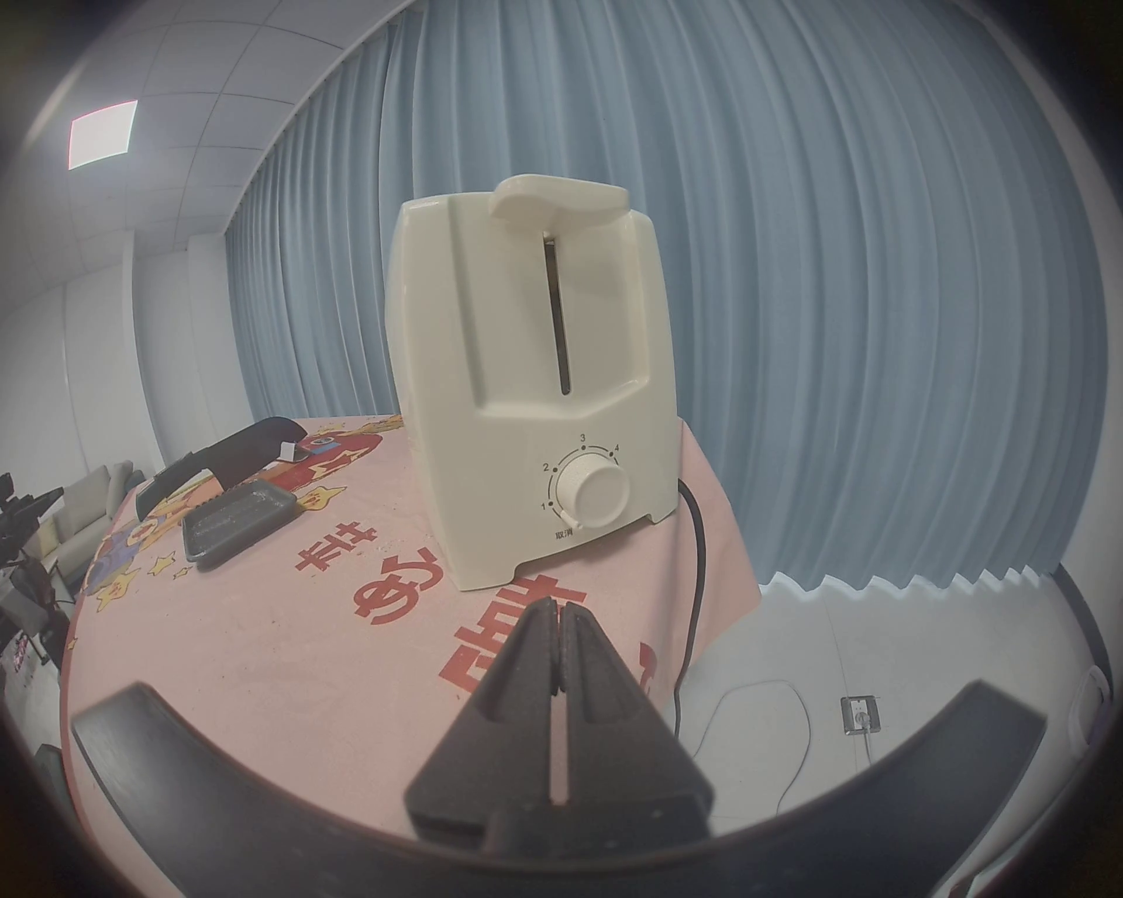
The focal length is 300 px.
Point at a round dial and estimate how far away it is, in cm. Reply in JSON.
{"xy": [582, 487], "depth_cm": 11.9}
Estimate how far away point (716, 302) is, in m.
0.738
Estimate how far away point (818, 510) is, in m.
0.783
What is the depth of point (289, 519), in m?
0.195
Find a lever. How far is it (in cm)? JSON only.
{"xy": [559, 200], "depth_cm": 9.4}
